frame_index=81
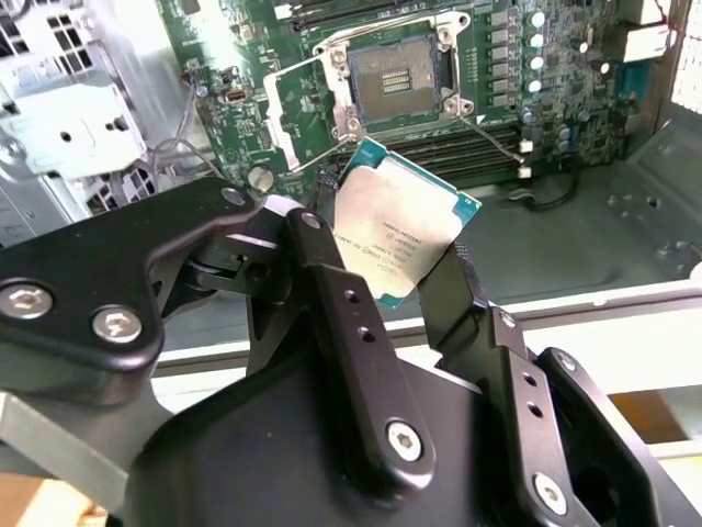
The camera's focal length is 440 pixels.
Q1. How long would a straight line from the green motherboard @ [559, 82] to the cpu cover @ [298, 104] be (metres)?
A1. 0.182 m

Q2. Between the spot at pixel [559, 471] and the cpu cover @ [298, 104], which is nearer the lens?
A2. The spot at pixel [559, 471]

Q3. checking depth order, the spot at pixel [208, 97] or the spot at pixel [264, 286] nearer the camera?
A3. The spot at pixel [264, 286]

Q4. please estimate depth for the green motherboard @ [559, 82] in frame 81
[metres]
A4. 0.296 m

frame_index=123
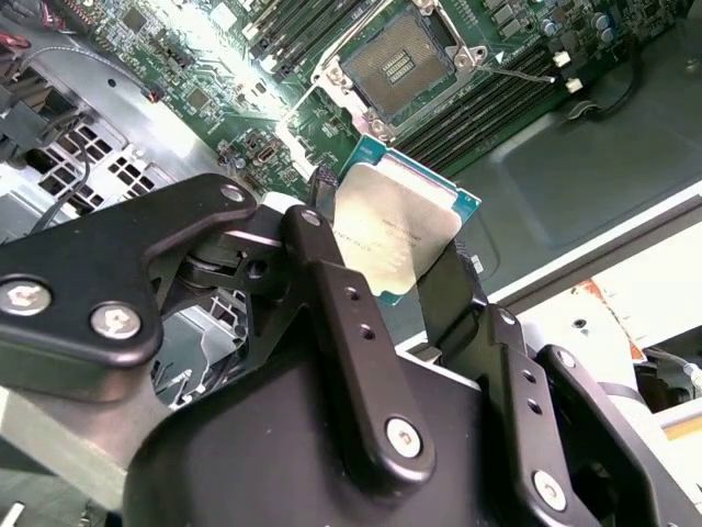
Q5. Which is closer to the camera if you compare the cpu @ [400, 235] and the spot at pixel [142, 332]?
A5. The spot at pixel [142, 332]

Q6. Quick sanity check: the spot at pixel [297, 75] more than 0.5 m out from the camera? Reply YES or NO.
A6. NO

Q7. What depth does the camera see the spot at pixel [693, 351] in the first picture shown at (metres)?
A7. 0.235 m

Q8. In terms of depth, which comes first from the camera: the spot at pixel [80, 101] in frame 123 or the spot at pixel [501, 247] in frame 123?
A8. The spot at pixel [501, 247] in frame 123

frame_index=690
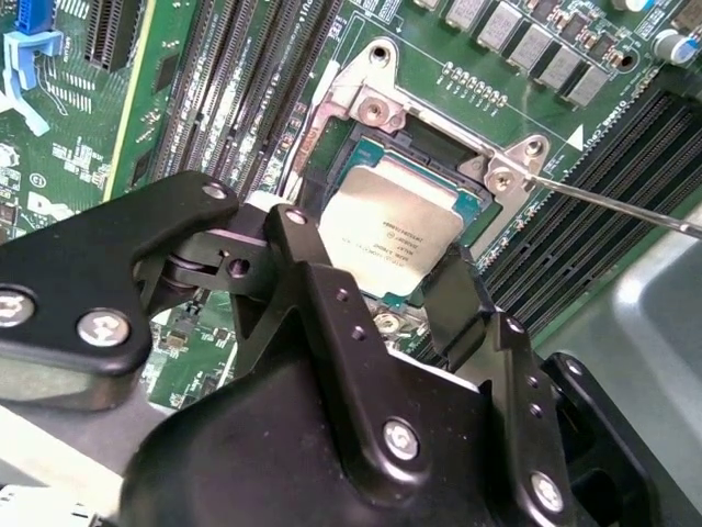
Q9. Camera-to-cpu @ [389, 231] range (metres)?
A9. 0.145 m

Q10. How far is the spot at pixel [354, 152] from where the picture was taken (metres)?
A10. 0.132 m

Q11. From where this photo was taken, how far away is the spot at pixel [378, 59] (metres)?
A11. 0.122 m

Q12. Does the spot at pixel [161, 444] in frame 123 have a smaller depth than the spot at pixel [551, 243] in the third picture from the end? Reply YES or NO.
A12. YES

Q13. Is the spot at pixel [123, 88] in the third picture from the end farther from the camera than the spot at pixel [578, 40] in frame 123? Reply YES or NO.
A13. YES

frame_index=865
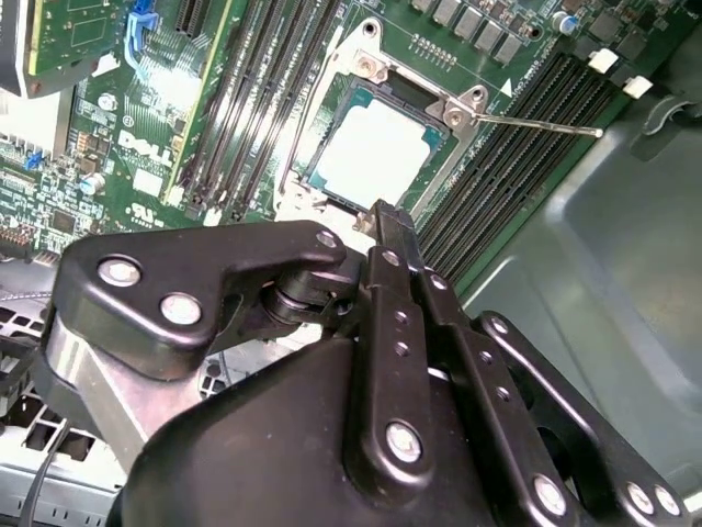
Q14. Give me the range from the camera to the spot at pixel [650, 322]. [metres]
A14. 0.150 m

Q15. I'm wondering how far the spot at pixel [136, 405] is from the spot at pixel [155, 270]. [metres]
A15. 0.023 m

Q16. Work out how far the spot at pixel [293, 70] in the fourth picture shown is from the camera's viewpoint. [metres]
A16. 0.189 m

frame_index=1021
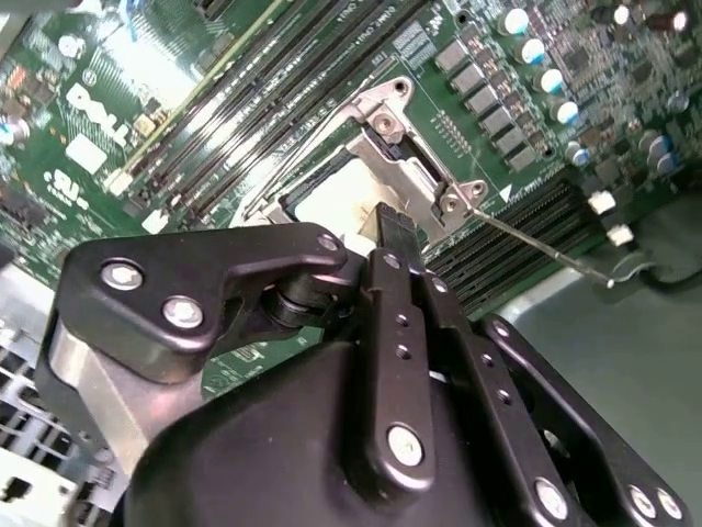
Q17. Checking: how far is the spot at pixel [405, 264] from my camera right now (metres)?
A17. 0.124 m

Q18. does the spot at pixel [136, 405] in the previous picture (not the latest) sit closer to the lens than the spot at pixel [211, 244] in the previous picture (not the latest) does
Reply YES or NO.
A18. YES

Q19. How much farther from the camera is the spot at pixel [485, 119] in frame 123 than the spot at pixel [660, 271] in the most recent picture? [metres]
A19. 0.127 m

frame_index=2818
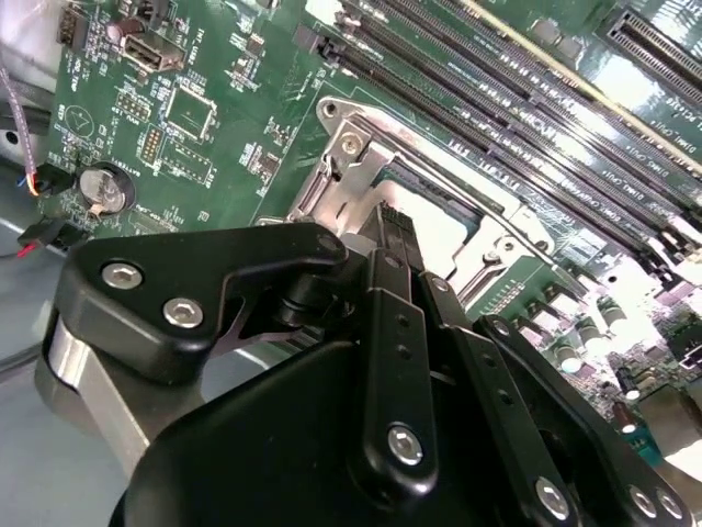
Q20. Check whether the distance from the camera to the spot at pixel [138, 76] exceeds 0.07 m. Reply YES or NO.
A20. YES

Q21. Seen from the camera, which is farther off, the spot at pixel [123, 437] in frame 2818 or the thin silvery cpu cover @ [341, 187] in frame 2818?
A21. The thin silvery cpu cover @ [341, 187] in frame 2818

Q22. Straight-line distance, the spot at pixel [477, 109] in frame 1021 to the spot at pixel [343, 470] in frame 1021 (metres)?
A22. 0.146 m

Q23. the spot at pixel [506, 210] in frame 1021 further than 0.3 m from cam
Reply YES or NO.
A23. NO

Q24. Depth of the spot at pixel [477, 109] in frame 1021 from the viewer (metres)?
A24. 0.167 m

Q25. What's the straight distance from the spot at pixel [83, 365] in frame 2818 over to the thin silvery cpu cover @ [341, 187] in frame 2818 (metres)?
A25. 0.107 m

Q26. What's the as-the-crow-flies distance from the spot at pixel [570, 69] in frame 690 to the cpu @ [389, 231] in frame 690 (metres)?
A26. 0.069 m

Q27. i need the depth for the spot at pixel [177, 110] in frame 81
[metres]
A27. 0.327 m

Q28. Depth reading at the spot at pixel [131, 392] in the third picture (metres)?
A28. 0.064 m

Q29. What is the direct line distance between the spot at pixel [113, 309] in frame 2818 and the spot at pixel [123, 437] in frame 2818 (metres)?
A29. 0.020 m

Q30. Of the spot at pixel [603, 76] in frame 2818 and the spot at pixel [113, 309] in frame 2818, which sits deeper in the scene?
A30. The spot at pixel [603, 76] in frame 2818

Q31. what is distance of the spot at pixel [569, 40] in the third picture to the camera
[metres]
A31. 0.116 m

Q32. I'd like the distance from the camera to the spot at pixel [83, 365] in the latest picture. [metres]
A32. 0.072 m

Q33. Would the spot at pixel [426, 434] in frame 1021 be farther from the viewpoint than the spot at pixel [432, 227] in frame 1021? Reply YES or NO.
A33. NO

